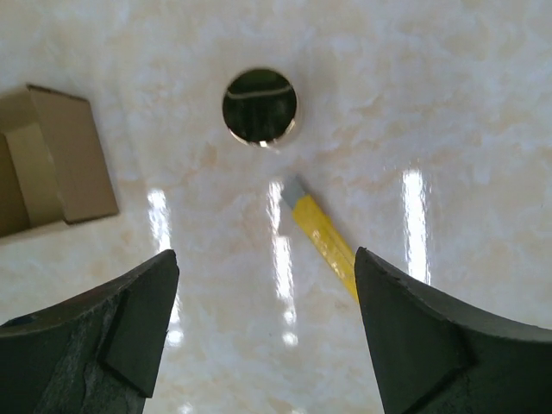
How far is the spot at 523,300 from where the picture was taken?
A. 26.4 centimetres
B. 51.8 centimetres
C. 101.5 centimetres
A
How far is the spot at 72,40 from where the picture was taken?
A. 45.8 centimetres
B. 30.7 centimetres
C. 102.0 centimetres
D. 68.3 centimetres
B
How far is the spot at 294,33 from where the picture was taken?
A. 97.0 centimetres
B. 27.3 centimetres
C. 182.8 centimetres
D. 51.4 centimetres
B
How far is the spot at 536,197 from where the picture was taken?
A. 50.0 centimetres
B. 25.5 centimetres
B
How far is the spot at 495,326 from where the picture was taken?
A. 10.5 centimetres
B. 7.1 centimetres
B
